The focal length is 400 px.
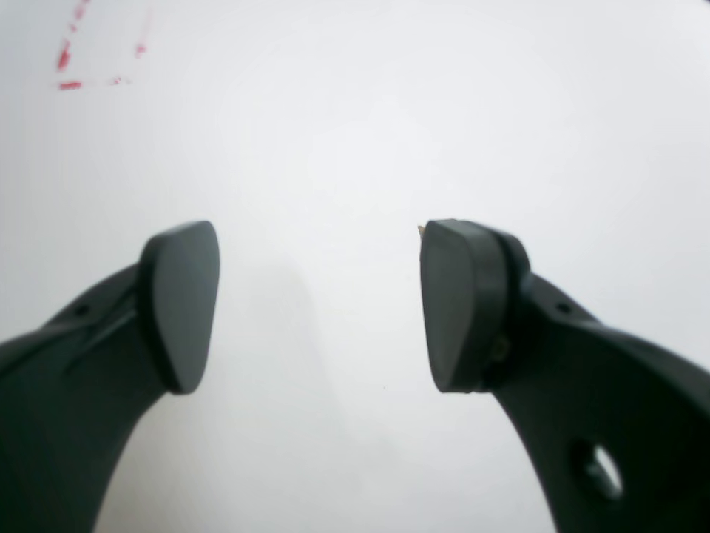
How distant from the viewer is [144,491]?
0.682ft

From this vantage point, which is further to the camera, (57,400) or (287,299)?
(287,299)

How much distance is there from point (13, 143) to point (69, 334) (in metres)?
0.38

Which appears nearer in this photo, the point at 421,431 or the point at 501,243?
the point at 501,243

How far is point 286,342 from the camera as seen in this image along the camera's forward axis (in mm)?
232

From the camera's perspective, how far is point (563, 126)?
0.888 ft

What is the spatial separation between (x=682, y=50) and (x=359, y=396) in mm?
315

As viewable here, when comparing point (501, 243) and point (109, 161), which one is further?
point (109, 161)

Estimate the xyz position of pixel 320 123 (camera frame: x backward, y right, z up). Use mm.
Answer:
(-301, -26, 107)

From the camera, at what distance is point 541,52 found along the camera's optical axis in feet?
0.98

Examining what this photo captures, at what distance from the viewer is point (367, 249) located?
0.822 feet

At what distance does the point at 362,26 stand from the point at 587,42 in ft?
0.56

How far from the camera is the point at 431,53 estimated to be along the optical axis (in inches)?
12.40

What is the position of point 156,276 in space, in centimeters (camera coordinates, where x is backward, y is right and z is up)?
(-7.9, -4.0, -0.2)

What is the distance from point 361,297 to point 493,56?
210 millimetres

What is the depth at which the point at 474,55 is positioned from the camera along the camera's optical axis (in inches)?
12.12

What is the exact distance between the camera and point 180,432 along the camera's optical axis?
0.22m

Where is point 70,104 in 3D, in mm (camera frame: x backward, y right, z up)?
(-335, -248, 141)

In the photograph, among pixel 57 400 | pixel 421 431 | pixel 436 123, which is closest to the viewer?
pixel 57 400

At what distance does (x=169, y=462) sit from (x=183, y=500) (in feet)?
0.07

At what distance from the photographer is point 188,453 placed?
21.3cm

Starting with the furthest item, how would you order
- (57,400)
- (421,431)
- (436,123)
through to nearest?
(436,123) > (421,431) > (57,400)

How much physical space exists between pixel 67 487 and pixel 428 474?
167mm
